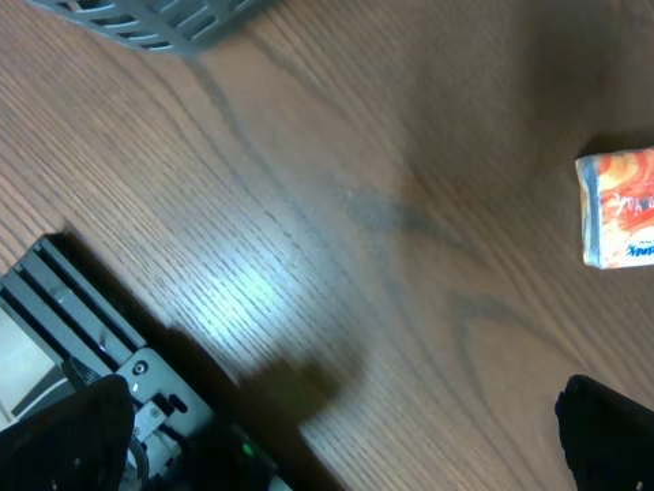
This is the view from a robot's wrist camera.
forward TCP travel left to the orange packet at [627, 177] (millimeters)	190
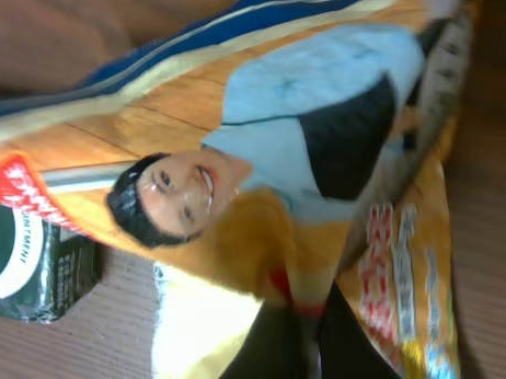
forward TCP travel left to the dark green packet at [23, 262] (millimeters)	20
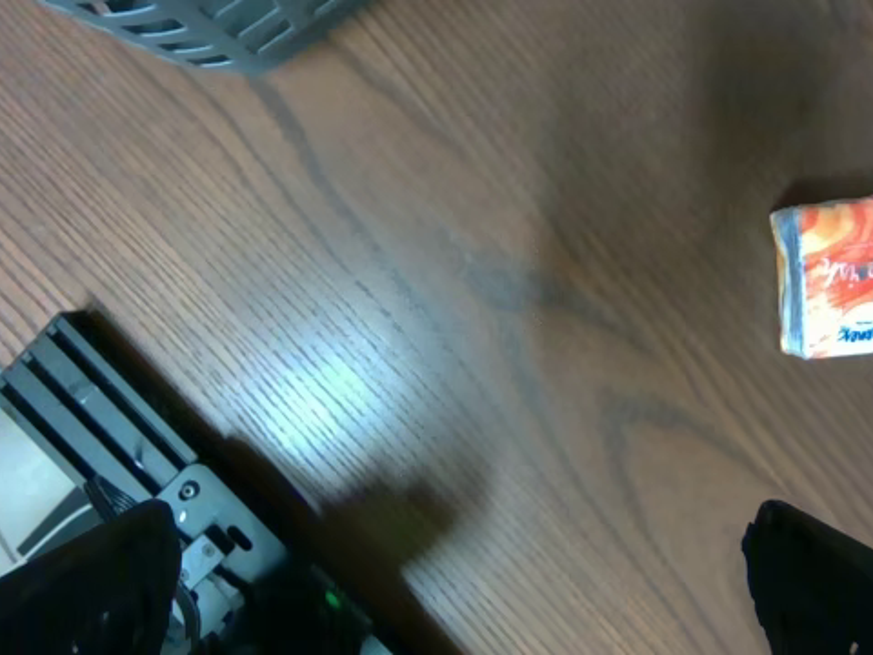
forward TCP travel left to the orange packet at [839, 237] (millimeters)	190
